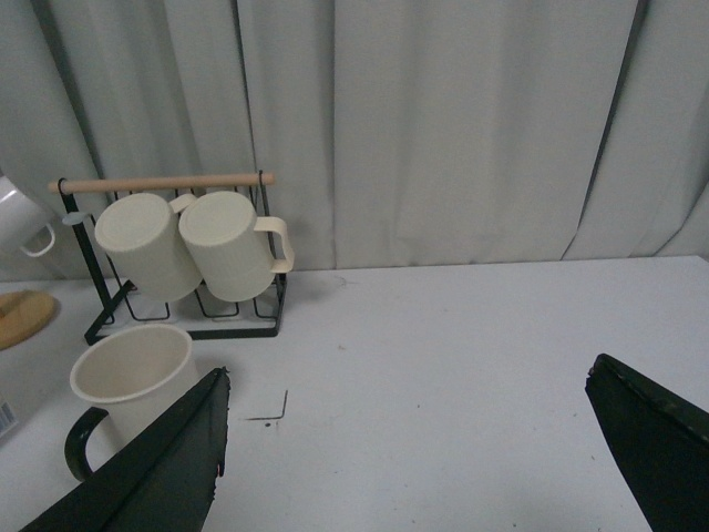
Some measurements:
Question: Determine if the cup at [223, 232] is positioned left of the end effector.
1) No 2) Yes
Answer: 2) Yes

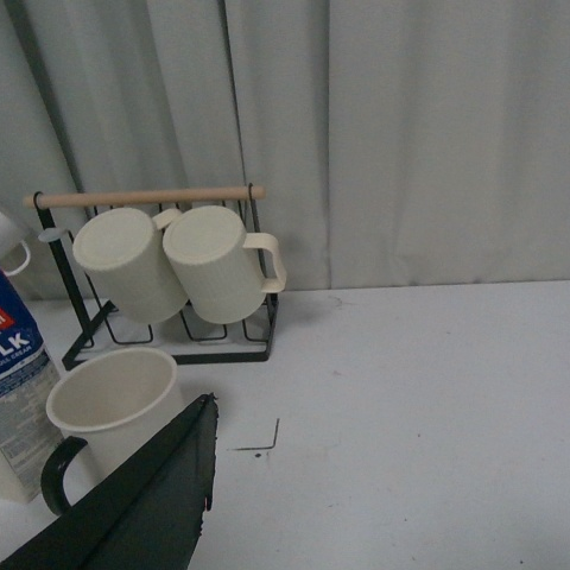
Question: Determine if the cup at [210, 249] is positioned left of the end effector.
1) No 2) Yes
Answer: 2) Yes

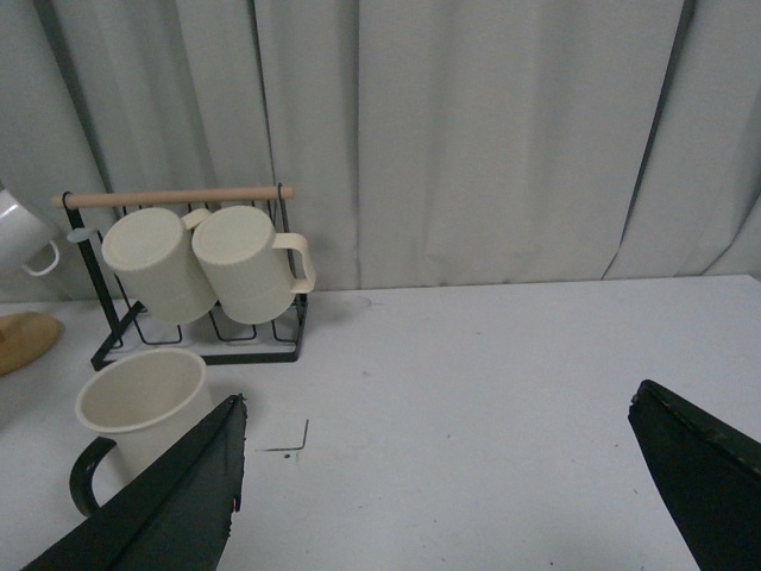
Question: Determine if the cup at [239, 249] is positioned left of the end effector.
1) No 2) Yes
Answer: 2) Yes

